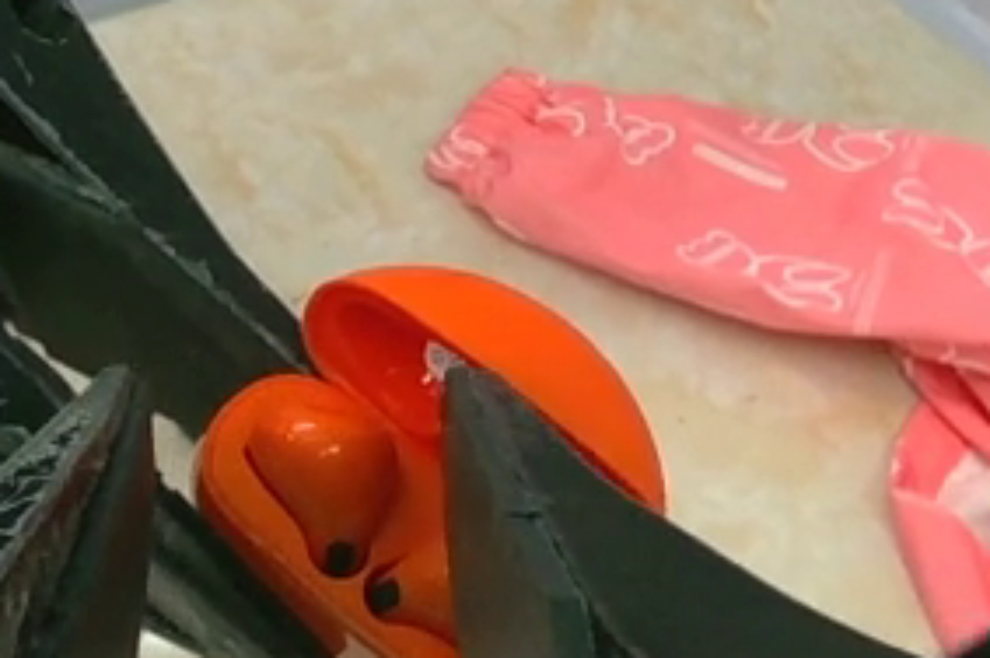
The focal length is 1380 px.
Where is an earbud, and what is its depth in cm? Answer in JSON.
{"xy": [323, 460], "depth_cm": 14.8}
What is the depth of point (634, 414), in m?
0.15
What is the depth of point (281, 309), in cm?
16.9
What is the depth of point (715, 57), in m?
0.70
